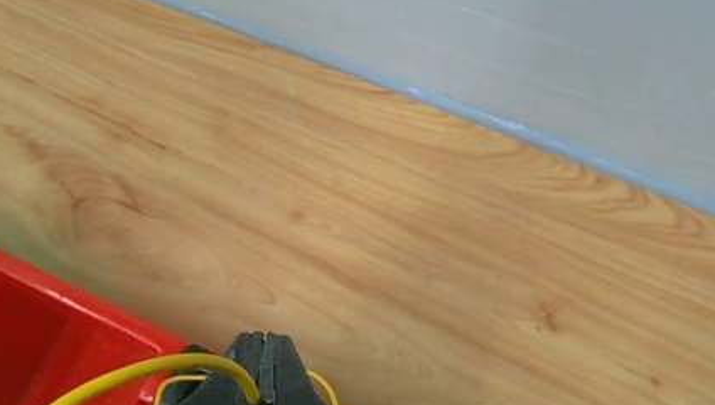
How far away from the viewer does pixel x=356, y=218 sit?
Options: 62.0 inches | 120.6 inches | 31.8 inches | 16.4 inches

16.4 inches

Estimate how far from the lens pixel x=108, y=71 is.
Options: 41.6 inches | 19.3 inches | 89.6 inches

19.3 inches

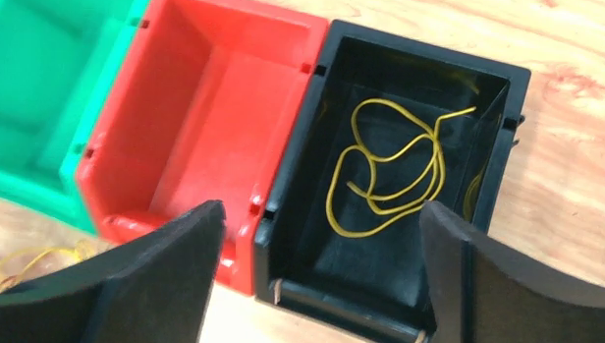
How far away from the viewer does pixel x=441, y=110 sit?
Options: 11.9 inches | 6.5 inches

11.9 inches

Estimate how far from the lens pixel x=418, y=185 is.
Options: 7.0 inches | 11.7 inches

11.7 inches

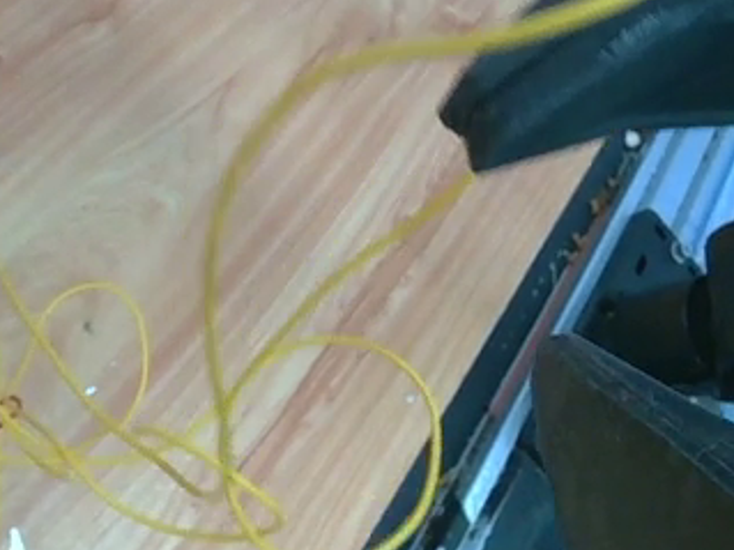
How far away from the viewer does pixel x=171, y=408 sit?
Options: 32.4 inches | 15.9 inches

15.9 inches

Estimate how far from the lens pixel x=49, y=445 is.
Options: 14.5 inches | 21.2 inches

14.5 inches

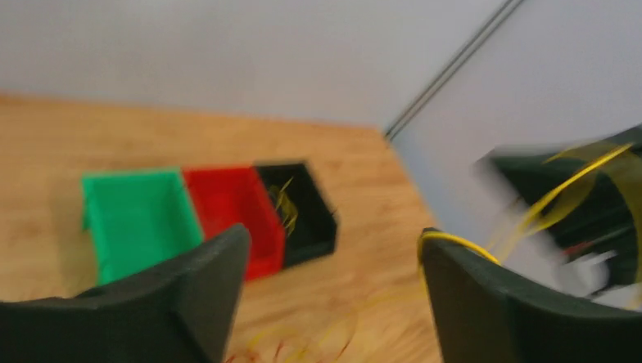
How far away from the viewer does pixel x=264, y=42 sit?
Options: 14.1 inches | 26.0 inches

26.0 inches

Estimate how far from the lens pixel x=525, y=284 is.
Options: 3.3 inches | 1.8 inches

3.3 inches

